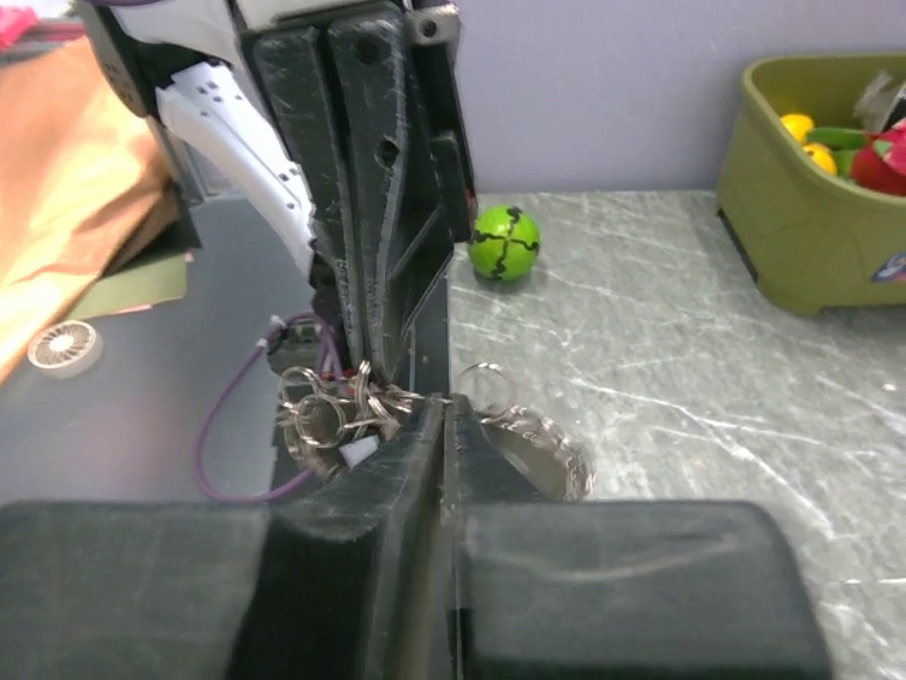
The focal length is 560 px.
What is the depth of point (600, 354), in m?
0.57
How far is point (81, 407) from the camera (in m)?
0.53
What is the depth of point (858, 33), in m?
0.64
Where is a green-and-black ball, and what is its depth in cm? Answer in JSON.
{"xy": [506, 241], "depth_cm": 58.1}
